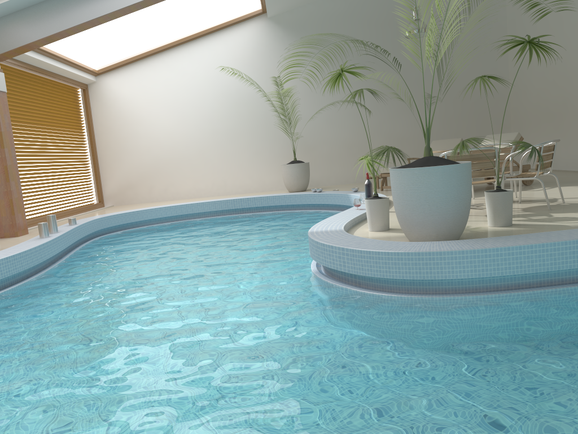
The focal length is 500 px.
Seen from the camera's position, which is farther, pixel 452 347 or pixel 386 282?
pixel 386 282

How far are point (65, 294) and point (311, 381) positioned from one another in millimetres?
3169

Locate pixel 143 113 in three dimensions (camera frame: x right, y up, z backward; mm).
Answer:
(-3565, 2526, -12277)

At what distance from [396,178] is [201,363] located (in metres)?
2.19

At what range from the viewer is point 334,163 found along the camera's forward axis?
12409mm

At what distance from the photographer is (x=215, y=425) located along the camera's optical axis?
2.10 metres

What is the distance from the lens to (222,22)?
12.0m

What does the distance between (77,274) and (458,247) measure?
4129 mm

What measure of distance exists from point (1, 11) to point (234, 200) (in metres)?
4.97

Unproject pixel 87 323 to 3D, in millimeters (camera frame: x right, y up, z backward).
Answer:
(-1492, -789, -3712)

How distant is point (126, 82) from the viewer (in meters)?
12.2

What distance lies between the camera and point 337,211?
29.9ft

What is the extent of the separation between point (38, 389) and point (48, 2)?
643 centimetres

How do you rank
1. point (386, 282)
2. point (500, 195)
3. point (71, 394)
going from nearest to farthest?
point (71, 394)
point (386, 282)
point (500, 195)

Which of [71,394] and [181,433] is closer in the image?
[181,433]

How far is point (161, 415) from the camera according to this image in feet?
7.30

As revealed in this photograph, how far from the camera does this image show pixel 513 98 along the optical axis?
12.0 m

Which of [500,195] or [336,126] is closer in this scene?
[500,195]

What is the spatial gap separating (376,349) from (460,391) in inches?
24.0

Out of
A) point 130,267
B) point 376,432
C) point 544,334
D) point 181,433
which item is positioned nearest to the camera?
point 376,432

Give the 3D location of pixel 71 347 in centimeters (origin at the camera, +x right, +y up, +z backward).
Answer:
(-140, -84, -322)

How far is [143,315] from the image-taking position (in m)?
3.78

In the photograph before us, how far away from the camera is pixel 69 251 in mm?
7356
